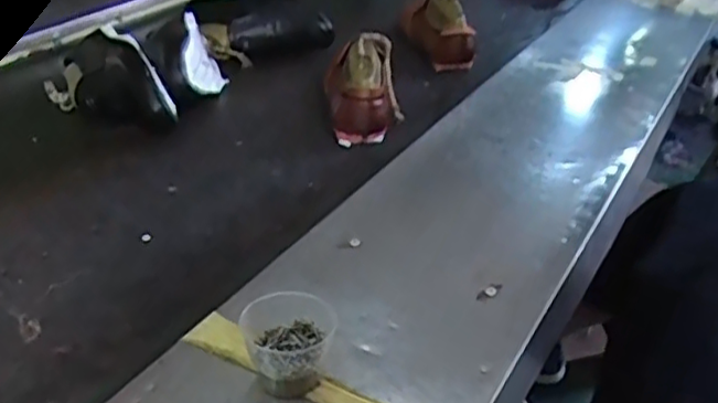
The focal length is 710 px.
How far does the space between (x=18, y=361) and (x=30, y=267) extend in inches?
5.19

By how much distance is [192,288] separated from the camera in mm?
661

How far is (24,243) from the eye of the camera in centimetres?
70.8

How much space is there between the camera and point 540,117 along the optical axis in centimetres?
92.9

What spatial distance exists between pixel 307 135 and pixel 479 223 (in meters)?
0.29

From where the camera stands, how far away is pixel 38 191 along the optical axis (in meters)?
0.79

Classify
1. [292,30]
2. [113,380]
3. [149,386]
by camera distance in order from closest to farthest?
1. [149,386]
2. [113,380]
3. [292,30]

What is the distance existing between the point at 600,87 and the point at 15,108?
33.53 inches

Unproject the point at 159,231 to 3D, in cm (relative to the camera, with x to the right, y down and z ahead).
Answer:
(-20.3, 3.0, 72.3)

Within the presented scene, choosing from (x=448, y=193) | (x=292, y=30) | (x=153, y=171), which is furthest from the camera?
(x=292, y=30)

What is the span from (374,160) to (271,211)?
19.0 centimetres

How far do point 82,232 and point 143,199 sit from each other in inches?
3.04

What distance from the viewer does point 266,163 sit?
0.83m

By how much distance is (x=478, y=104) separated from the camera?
0.95 meters

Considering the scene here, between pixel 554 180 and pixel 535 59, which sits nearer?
pixel 554 180

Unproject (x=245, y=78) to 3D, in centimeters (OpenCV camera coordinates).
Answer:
(-17.8, -19.1, 111.2)

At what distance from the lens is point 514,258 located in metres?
0.66

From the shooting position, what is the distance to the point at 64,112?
0.97 metres

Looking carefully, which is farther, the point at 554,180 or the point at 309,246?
the point at 554,180

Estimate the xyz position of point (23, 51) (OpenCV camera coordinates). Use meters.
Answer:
(-0.544, -0.244, 1.151)

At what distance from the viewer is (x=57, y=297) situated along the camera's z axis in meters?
0.64

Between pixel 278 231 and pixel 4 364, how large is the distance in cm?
29.6

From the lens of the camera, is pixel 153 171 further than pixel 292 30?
No
